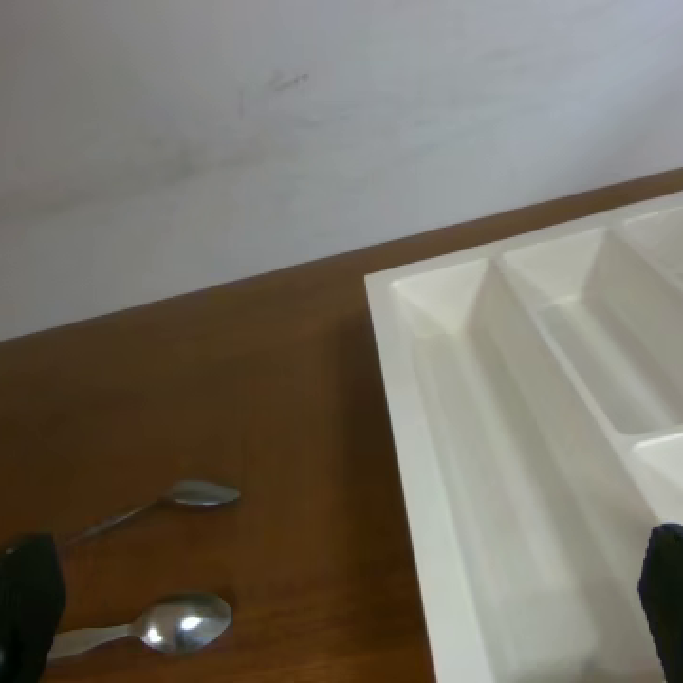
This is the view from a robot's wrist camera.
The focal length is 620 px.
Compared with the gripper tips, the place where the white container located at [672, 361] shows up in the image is higher.
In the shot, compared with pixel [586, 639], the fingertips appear higher.
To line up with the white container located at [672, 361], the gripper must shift right.
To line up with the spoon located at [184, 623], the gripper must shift left.
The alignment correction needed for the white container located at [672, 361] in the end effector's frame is 18.2 cm right and 9.3 cm down.
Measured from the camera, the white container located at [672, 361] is 35.4 cm away.
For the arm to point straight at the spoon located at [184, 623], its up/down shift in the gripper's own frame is 16.7 cm down.
